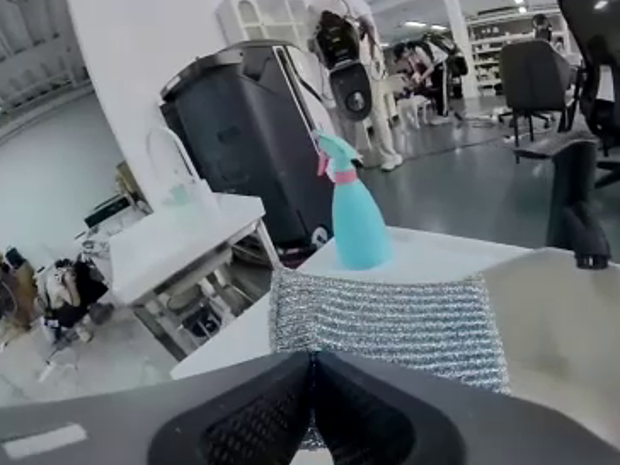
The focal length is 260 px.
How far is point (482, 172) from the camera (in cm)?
163.8
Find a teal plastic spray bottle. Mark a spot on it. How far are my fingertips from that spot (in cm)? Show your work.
Where the fingertips would meet: pixel (299, 343), depth ≈ 10.7 cm
Teal plastic spray bottle: pixel (361, 239), depth ≈ 37.1 cm
Forward = object depth - fingertip depth = 37.1 - 10.7 = 26.4 cm
Right of the fingertips ≈ 7.4 cm
Down from the fingertips ≈ -2.8 cm
Straight-line distance = √(forward² + right² + down²) = √(26.4² + 7.4² + (-2.8)²) = 27.6 cm
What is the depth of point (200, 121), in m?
1.108
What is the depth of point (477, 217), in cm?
122.8
